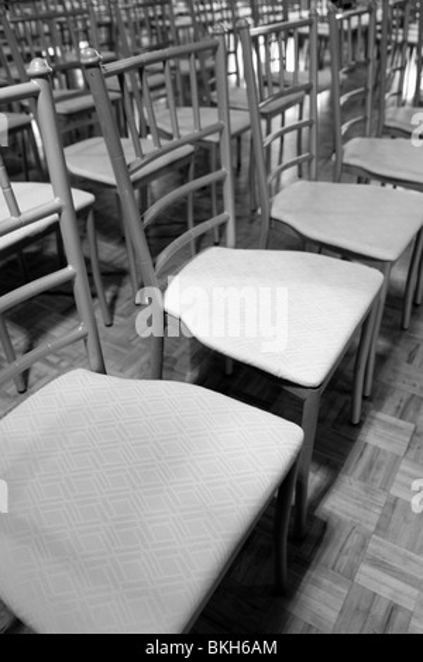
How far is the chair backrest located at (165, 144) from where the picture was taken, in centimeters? about 143.9cm
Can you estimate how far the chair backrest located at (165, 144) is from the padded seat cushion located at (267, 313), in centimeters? about 39.3cm
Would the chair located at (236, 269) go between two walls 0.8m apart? yes
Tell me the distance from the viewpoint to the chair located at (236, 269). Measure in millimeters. about 1492mm
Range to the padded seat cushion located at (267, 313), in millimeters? about 1361mm
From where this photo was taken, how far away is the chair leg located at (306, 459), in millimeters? about 1330mm
